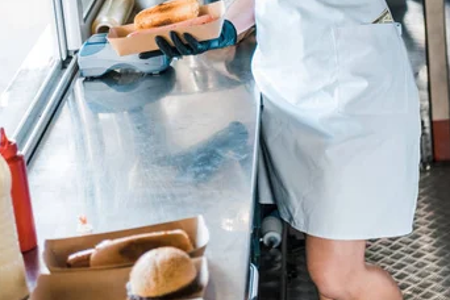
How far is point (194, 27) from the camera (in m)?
2.512
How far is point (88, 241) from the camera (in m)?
1.695
